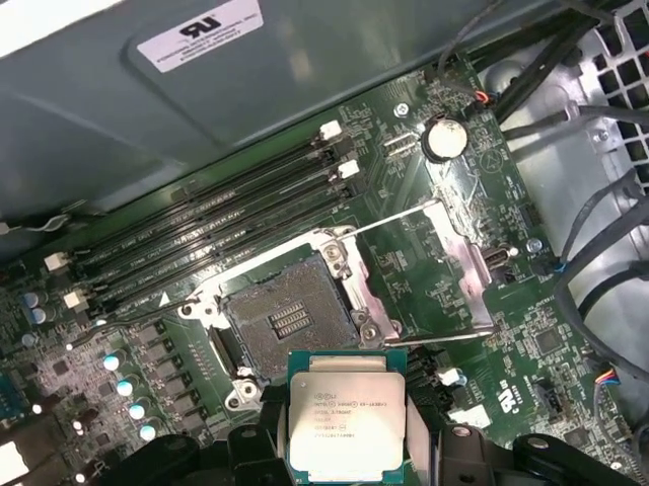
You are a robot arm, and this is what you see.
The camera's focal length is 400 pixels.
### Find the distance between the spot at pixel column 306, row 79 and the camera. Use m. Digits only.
0.162

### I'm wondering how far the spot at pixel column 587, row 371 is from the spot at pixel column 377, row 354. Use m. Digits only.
0.149

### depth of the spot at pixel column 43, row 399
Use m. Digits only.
0.208

